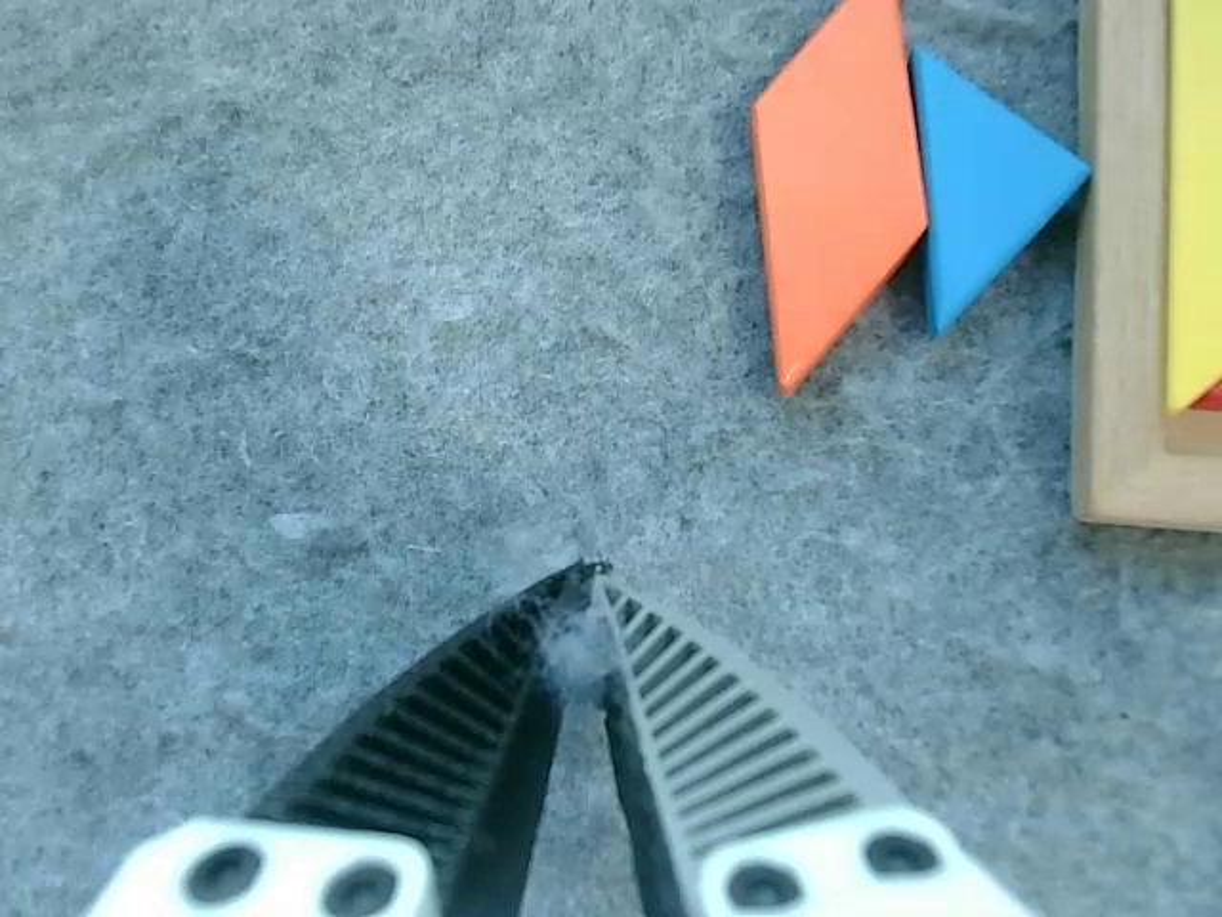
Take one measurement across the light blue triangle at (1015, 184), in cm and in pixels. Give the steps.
Physical size ≈ 2.3 cm
Edge pixels: (926, 190), (1086, 180)
Size in the image = √((1086 - 926)² + (190 - 180)²) = 160 px
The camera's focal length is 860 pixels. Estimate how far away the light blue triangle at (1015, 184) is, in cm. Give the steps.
Distance = focal length · physical size / size in the image = 860 · 2.3 / 160 = 12.4 cm
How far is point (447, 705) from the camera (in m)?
0.10
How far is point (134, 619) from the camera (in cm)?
15.3
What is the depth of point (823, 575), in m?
0.14
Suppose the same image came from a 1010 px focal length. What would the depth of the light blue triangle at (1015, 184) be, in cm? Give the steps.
Distance = focal length · physical size / size in the image = 1010 · 2.3 / 160 = 14.5 cm
